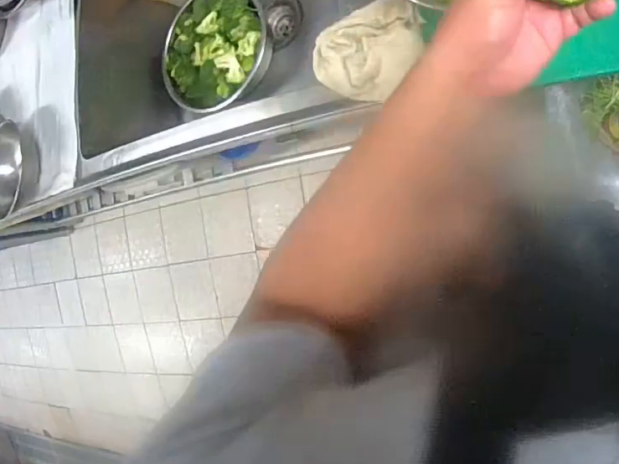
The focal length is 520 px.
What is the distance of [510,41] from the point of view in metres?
0.30

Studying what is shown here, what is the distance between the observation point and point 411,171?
333 millimetres

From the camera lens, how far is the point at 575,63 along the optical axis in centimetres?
44.3

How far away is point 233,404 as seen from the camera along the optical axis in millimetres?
232

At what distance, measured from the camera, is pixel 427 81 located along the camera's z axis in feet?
1.07

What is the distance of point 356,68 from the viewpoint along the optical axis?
0.53 m

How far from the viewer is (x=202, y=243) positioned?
1790mm

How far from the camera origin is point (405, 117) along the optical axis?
0.34 metres

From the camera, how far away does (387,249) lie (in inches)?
13.19
